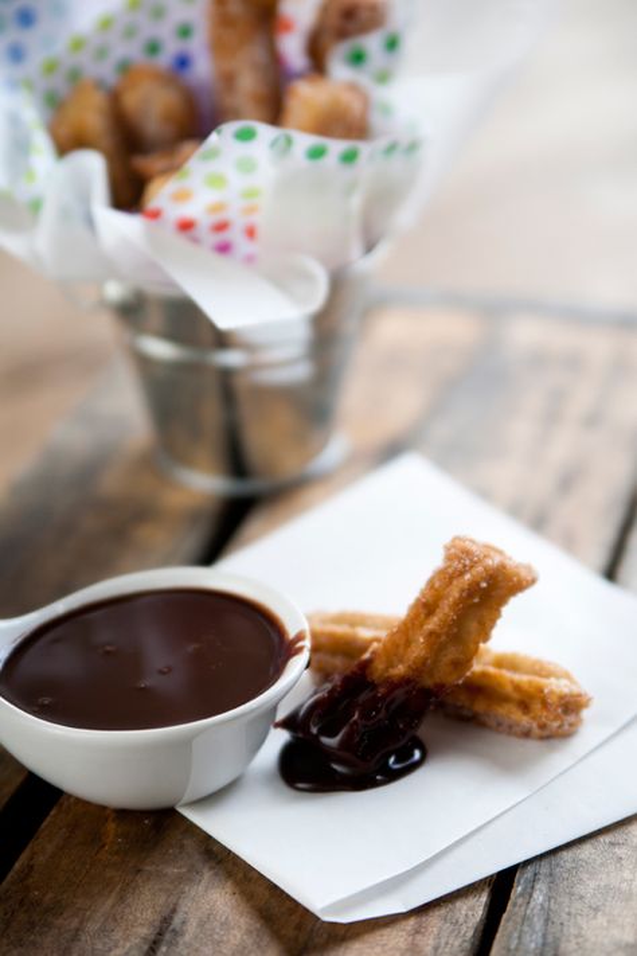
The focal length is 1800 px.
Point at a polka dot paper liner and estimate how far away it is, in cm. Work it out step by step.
Pixel: (251, 176)
Opposite edges: (144, 214), (418, 139)
Span in pixels = √((418 − 144)² + (214 − 139)²) = 284 px
Physical span ≈ 10.1 cm
Distance from the camera = focal length × physical span / span in pixels = 1800 × 10.1 / 284 = 64.0 cm
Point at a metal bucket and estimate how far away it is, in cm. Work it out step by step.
Pixel: (243, 386)
Opposite edges: (141, 383), (340, 389)
Span in pixels = √((340 − 141)² + (389 − 383)²) = 199 px
Physical span ≈ 8.1 cm
Distance from the camera = focal length × physical span / span in pixels = 1800 × 8.1 / 199 = 73.3 cm
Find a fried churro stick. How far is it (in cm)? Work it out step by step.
Pixel: (479, 693)
Opposite edges: (312, 631), (581, 714)
Span in pixels = √((581 − 312)² + (714 − 631)²) = 282 px
Physical span ≈ 8.8 cm
Distance from the camera = focal length × physical span / span in pixels = 1800 × 8.8 / 282 = 56.2 cm
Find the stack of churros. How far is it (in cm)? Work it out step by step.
Pixel: (453, 648)
Opposite edges: (316, 613), (587, 697)
Span in pixels = √((587 − 316)² + (697 − 613)²) = 284 px
Physical span ≈ 8.8 cm
Distance from the camera = focal length × physical span / span in pixels = 1800 × 8.8 / 284 = 55.8 cm
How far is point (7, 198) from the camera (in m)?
0.661
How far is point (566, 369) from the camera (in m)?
0.819
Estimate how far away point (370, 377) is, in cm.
83.9
